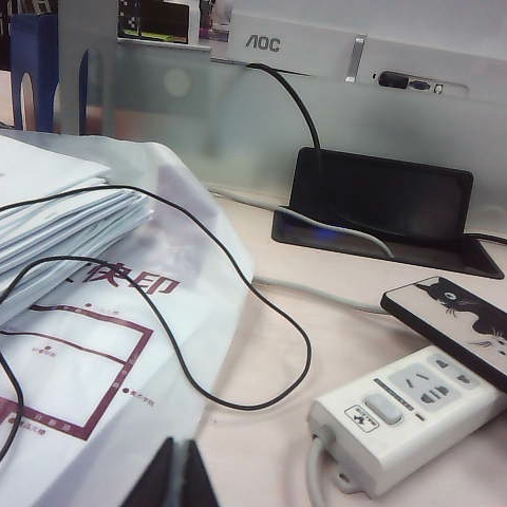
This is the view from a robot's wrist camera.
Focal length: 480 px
how far from the power strip at pixel (392, 419) are the gripper tips right now
Give it in cm.
22.3

how much further does the gripper need to advance to be level with the grey button at pixel (378, 404)
Give it in cm.
14.8

Left or right of the claw is the grey button at pixel (378, 404)?
right

